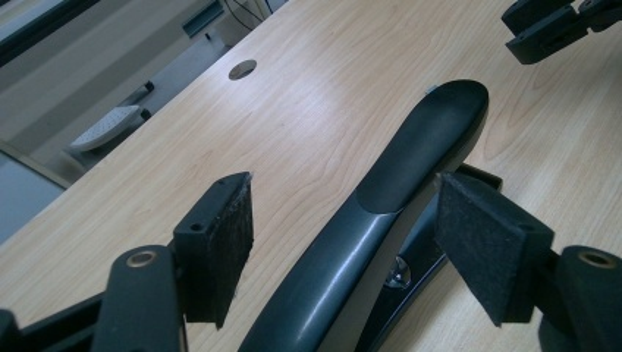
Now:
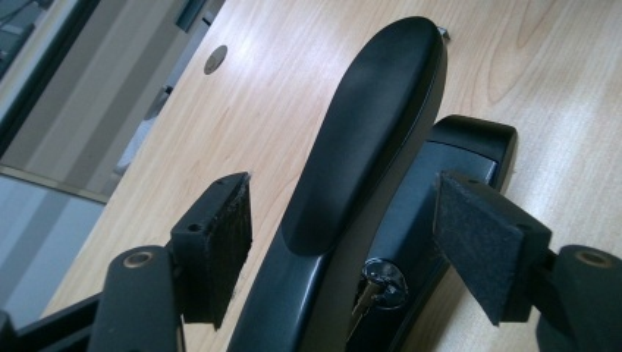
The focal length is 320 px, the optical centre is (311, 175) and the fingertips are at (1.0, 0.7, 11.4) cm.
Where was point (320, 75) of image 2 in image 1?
[347, 107]
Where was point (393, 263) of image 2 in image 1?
[401, 258]
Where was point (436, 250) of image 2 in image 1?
[437, 250]
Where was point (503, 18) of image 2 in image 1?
[501, 104]
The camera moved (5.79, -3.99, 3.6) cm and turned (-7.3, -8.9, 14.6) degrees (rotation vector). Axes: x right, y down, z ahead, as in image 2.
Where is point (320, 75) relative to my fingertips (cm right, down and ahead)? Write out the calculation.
Same point in image 1: (347, 107)
Lens distortion: small
Corrected for the turn = (347, 107) rotated by (7.3, 8.9, -14.6) degrees = (375, 47)
Shift in x = 375 − 320 = 55 px
Pixels from centre = 375 − 311 = 64 px
Depth = (focal length × move right − pixels from centre × move ahead) ÷ shift = (320 × 5.79 − 64 × 3.6) ÷ 55 = (1852.8 − 230.4) ÷ 55 = 1622.4 ÷ 55 = 29.5 cm
Right of the camera = (x − centre x) × depth ÷ focal length = (320 − 311) × 29.5 ÷ 320 = 0.8 cm
Down from the camera = (y − centre y) × depth ÷ focal length = (75 − 175) × 29.5 ÷ 320 = -9.2 cm
From the fingertips = (right, down, depth) − fingertips = (0.8, -9.2, 29.5) − (1.0, 0.7, 11.4) = (-0.2, -9.9, 18.1) cm
Between the fingers? no
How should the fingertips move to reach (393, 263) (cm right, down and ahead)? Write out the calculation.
Same point in image 1: (401, 258)
Lens distortion: small
Corrected for the turn = (401, 258) rotated by (7.3, 8.9, -14.6) degrees = (469, 187)
Shift in x = 469 − 393 = 76 px
Pixels from centre = 469 − 311 = 158 px
Depth = (focal length × move right − pixels from centre × move ahead) ÷ shift = (320 × 5.79 − 158 × 3.6) ÷ 76 = (1852.8 − 568.8) ÷ 76 = 1284 ÷ 76 = 16.9 cm
Right of the camera = (x − centre x) × depth ÷ focal length = (393 − 311) × 16.9 ÷ 320 = 4.3 cm
Down from the camera = (y − centre y) × depth ÷ focal length = (263 − 175) × 16.9 ÷ 320 = 4.6 cm
From the fingertips = (right, down, depth) − fingertips = (4.3, 4.6, 16.9) − (1.0, 0.7, 11.4) = (3.3, 3.9, 5.5) cm
Between the fingers? no
